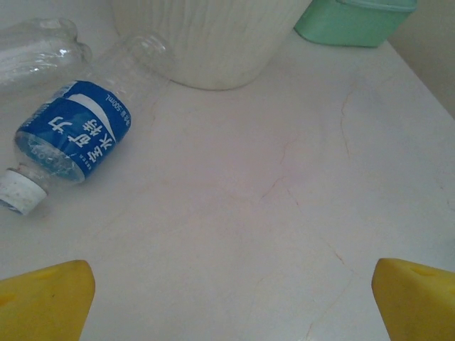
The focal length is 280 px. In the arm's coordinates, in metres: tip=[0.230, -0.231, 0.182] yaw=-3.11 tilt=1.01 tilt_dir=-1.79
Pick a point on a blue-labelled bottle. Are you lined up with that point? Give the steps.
Blue-labelled bottle: pixel (62, 143)
Where the gripper would land if it went straight down: (161, 307)
Error right in the image ≈ -0.090 m
Error up in the image ≈ 0.099 m
Image right, in the arm's axes = (cos(yaw), sin(yaw)) = (cos(-3.11), sin(-3.11)) = (-1.000, -0.032)
Image up, in the arm's axes = (-sin(yaw), cos(yaw)) = (0.032, -1.000)
Move = error right × image right + error up × image up = -0.090 × (-1.000, -0.032) + 0.099 × (0.032, -1.000) = (0.093, -0.096) m
New position = tip + move = (0.230, -0.231) + (0.093, -0.096) = (0.323, -0.327) m
Distance to move = √(0.093² + (-0.096)²) = 0.134 m
Lined up (within 0.02 m)? 0.134 ≥ 0.02, so no
